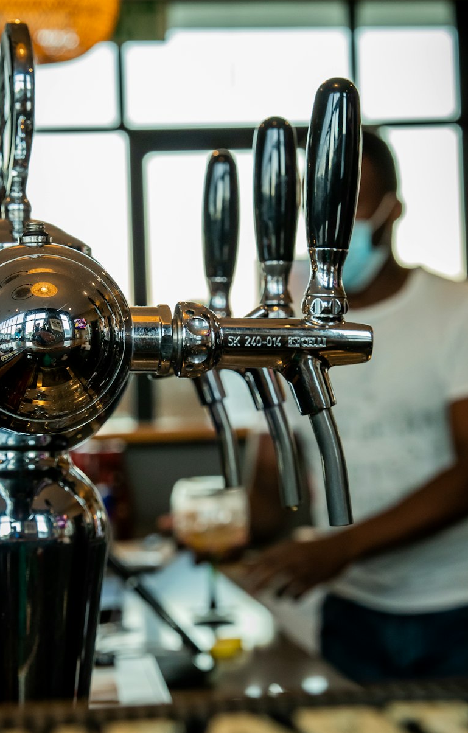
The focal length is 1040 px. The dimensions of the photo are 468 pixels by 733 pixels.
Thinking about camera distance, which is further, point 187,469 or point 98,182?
point 98,182

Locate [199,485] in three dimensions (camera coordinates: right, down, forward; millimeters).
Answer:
(-60, 210, 1841)

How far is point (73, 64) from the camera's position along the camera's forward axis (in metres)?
5.32

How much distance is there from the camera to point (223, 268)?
27.7 inches

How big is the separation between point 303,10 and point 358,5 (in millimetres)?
287

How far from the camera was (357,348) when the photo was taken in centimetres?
53

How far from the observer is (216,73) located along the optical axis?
17.7 ft

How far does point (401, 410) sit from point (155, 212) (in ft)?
11.5

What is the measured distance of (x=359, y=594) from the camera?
79.0 inches

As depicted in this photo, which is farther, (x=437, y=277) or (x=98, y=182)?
(x=98, y=182)

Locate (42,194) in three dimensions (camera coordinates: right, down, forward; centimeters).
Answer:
(-94, -84, 507)

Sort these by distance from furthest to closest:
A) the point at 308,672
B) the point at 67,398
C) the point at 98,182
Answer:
the point at 98,182 > the point at 308,672 > the point at 67,398

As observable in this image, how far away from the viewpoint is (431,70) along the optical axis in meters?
5.50

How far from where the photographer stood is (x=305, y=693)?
0.53 meters

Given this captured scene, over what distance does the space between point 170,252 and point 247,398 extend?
3.22m

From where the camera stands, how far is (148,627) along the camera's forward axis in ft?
5.03

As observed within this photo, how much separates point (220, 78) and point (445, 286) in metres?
3.65

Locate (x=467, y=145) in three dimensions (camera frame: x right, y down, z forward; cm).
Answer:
(123, -116, 547)

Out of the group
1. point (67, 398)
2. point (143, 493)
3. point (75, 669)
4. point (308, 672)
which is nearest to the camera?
point (67, 398)

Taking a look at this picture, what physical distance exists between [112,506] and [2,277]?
1.66m

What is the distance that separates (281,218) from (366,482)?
4.92ft

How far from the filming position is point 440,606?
1.95 metres

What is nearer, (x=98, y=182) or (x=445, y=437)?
(x=445, y=437)
